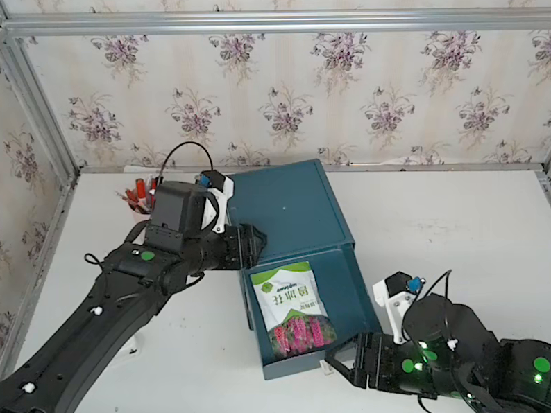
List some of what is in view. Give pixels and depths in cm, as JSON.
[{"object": "teal drawer cabinet", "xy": [298, 209], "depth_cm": 86.1}]
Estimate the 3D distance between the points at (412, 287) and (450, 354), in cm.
14.2
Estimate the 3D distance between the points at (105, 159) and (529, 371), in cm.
105.1
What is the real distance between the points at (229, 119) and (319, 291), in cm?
50.9
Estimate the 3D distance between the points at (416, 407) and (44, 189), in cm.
91.6
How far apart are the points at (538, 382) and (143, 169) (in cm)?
100.4
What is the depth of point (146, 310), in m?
0.556
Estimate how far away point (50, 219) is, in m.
1.176
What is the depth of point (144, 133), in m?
1.179
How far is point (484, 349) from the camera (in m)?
0.512
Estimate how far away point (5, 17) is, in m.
0.937
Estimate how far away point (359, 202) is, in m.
1.213
